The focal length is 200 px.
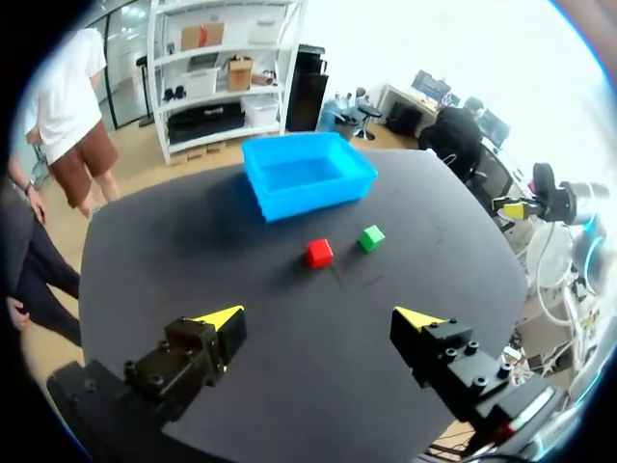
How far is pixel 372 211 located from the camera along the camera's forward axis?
0.41m

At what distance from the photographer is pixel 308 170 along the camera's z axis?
1.440ft

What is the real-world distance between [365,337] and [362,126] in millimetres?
2353

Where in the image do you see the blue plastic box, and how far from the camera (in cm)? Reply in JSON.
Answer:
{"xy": [307, 174], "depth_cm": 43.1}

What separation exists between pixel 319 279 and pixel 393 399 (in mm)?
224

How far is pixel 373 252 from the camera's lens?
0.35m

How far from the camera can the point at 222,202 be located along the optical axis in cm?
35.0

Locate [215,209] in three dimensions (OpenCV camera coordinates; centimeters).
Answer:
(-18.7, -4.8, 33.7)

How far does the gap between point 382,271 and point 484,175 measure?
5.746 ft

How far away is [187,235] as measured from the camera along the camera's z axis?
295 millimetres

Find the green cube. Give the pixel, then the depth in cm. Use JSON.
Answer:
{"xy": [371, 238], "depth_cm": 33.1}

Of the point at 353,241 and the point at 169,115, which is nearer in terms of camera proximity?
the point at 353,241

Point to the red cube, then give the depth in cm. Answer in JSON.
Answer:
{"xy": [318, 253], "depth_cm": 29.5}

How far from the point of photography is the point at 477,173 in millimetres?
1289

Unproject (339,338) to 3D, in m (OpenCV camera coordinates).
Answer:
(0.031, 0.142, 0.256)

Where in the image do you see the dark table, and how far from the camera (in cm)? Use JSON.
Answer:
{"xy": [290, 387], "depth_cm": 20.5}

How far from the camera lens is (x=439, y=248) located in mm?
394

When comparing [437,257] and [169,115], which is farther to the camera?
[169,115]

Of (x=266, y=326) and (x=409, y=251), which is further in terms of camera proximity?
(x=409, y=251)

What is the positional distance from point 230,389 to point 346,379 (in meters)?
0.15

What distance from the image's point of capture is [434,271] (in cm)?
35.4
